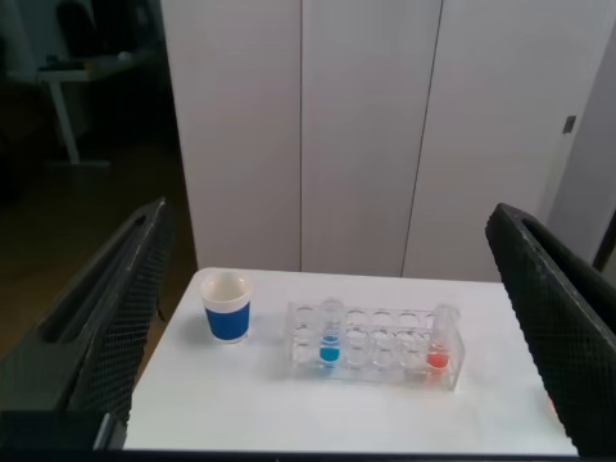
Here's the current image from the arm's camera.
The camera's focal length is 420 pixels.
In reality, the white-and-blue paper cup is 0.065 m wide.
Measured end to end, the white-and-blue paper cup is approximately 0.105 m.
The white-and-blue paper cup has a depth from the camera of 0.634 m.
